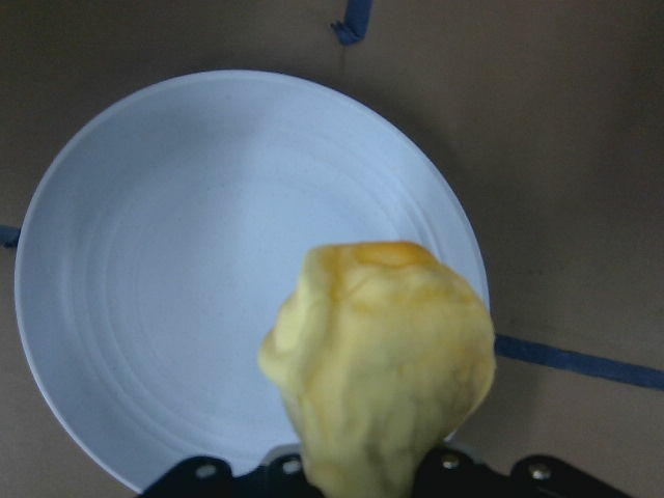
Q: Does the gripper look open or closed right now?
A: Apparently partly open, around the yellow object
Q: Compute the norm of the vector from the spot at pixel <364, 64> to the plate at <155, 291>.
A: 142 mm.
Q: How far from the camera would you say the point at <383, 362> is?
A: 121 mm.
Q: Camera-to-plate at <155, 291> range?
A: 230 mm.
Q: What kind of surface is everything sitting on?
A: It's a plain brown surface with strips of dark blue tape on it.
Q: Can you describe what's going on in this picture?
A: A soft-looking, lumpy yellow object with an orange-tinged top is at the gripper, in front of a round white plate. The plate rests on a brown surface marked with strips of blue tape. Dark gripper parts with round metal fasteners show along the bottom edge.
